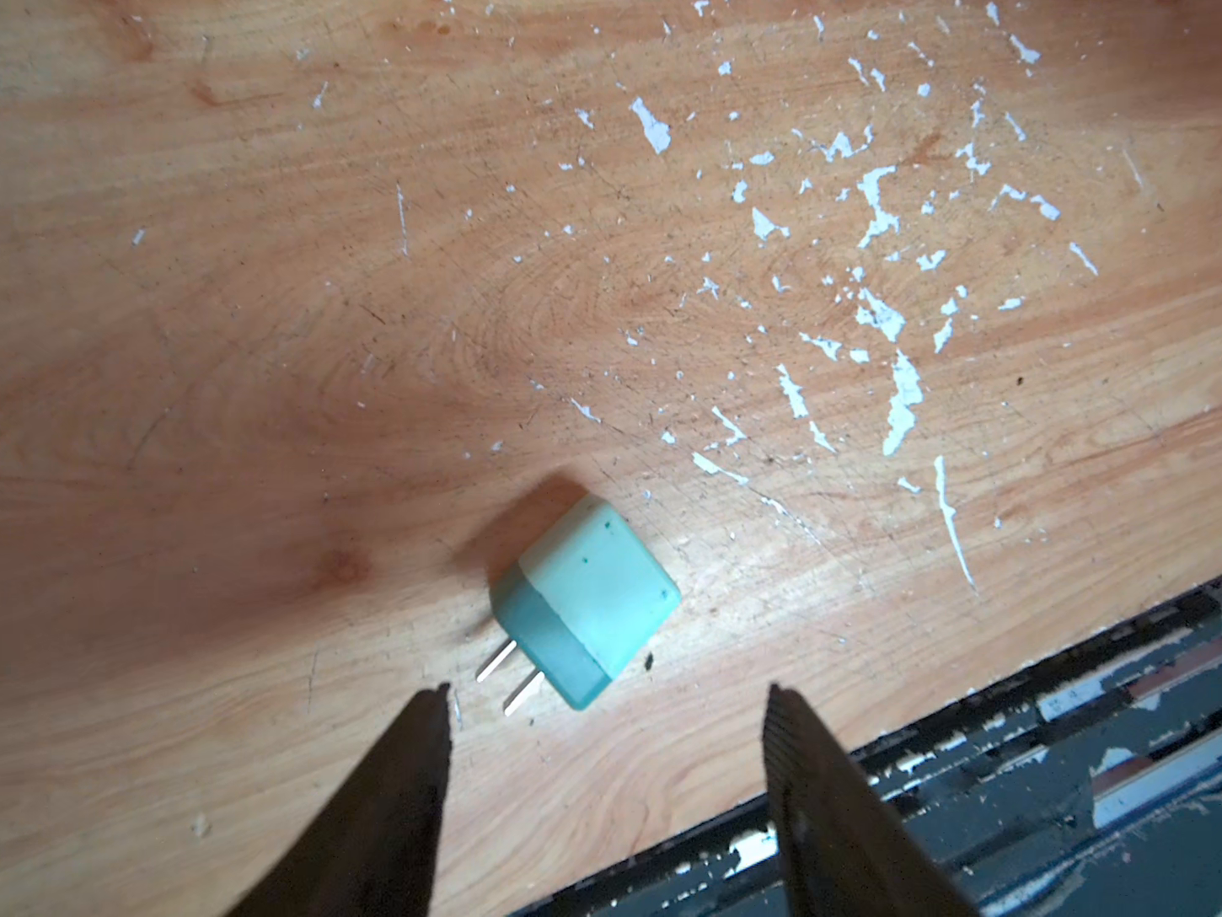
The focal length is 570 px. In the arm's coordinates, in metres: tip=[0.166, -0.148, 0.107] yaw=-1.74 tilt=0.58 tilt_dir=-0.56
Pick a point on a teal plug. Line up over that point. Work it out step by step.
Teal plug: pixel (587, 595)
Spot straight below the gripper: (541, 598)
Gap right in the picture ≈ 0.013 m
Gap up in the picture ≈ -0.001 m
Picture right, in the arm's axes = (cos(yaw), sin(yaw)) = (cos(-1.74), sin(-1.74)) = (-0.168, -0.986)
Picture up, in the arm's axes = (-sin(yaw), cos(yaw)) = (0.986, -0.168)
Move = gap right × picture right + gap up × picture up = 0.013 × (-0.168, -0.986) + (-0.001) × (0.986, -0.168) = (-0.003, -0.013) m
Goal = tip + move = (0.166, -0.148) + (-0.003, -0.013) = (0.163, -0.161) m
Length of the move = √((-0.003)² + (-0.013)²) = 0.013 m
Lined up to begin with (within 0.02 m)? 0.013 < 0.02, so yes
